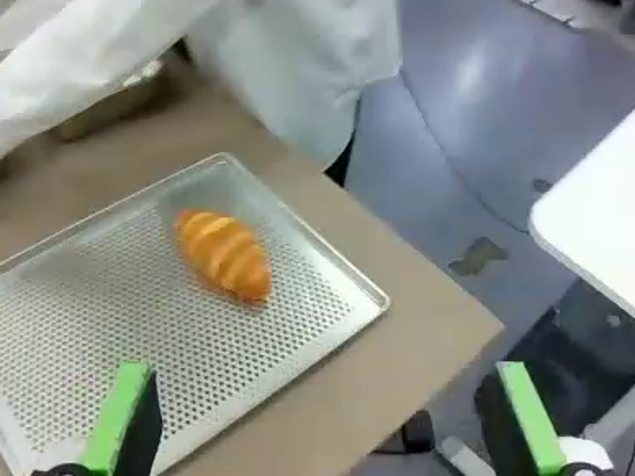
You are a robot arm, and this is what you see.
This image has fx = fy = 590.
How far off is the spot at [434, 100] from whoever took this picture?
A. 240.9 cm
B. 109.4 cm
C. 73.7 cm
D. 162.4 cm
A. 240.9 cm
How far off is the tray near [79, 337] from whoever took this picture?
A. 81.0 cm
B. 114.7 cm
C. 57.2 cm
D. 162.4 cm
C. 57.2 cm
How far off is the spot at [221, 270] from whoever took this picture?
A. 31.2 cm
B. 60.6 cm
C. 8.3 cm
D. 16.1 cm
B. 60.6 cm
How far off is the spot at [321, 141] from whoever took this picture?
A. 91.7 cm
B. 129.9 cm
A. 91.7 cm
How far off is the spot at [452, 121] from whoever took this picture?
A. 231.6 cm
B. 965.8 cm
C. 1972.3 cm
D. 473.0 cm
A. 231.6 cm
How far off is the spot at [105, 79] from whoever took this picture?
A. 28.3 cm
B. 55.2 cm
B. 55.2 cm
